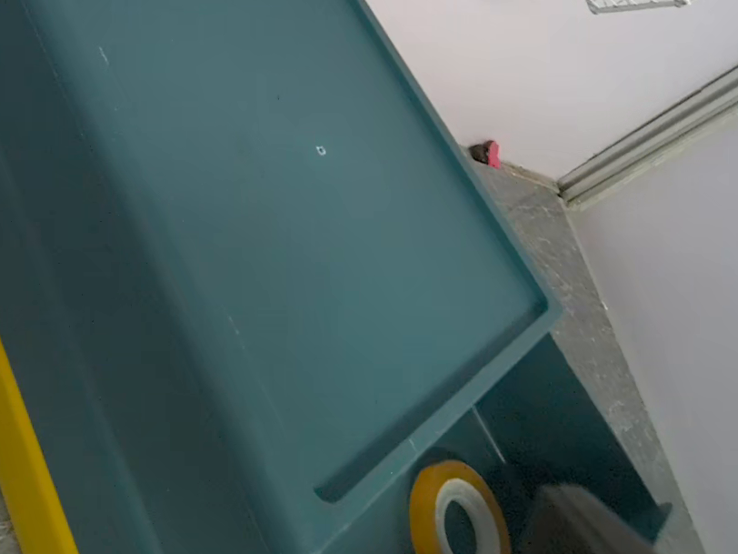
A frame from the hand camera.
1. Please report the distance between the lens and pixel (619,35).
73.1 cm
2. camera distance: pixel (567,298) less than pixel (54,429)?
No
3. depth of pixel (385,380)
21.5 cm
